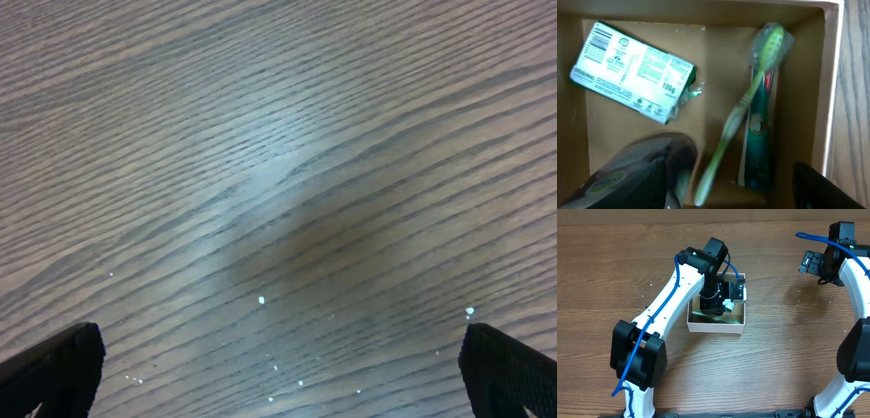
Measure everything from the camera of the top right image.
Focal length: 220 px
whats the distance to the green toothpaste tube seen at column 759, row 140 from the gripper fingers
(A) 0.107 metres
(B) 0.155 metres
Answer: A
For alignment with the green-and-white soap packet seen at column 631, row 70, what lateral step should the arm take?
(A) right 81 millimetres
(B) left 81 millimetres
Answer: B
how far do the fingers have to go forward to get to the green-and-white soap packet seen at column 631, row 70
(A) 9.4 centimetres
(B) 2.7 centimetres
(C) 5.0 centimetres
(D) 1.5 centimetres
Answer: A
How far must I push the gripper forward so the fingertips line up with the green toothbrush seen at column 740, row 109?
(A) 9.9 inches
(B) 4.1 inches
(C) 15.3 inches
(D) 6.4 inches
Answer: B
